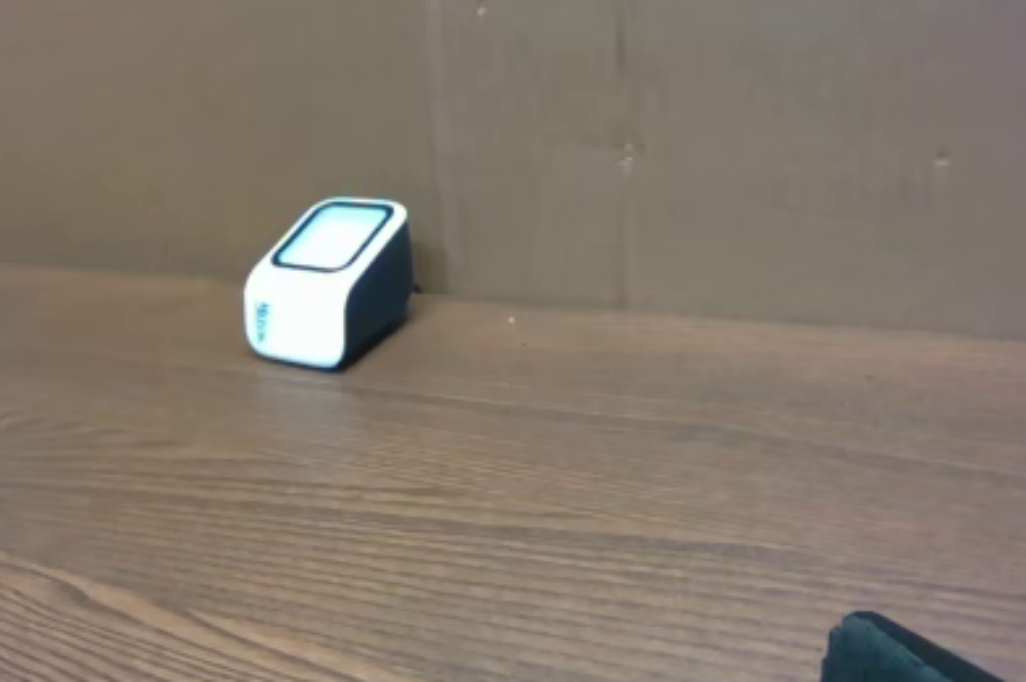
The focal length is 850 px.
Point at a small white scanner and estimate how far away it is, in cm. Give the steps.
Pixel: (329, 287)
Endpoints: (247, 283), (413, 283)
Size in the image = 413 - 247 = 166 px
Actual size ~ 12.3 cm
Distance = focal length * actual size / size in the image = 850 * 12.3 / 166 = 63.0 cm
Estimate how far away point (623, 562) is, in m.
0.387
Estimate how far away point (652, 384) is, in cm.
53.5
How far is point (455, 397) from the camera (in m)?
0.547
